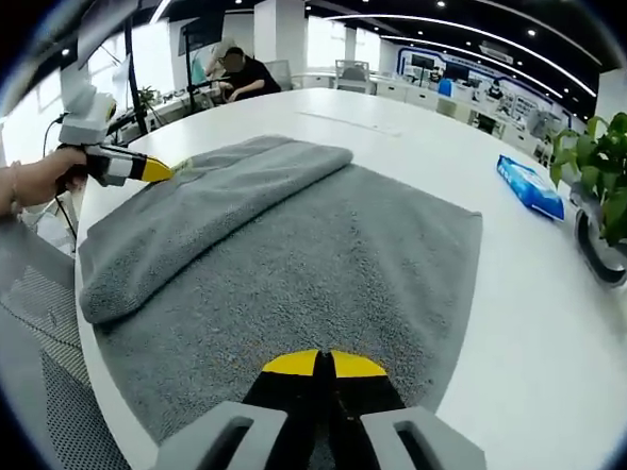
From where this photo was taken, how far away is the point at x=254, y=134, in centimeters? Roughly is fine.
41 centimeters
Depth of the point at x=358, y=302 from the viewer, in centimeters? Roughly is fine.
14 centimeters
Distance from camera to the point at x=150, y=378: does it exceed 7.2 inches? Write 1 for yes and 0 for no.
0
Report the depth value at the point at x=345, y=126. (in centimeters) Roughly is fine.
45 centimeters
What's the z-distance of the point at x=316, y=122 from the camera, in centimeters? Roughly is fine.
47 centimeters
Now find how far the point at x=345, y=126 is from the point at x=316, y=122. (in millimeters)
66 millimeters
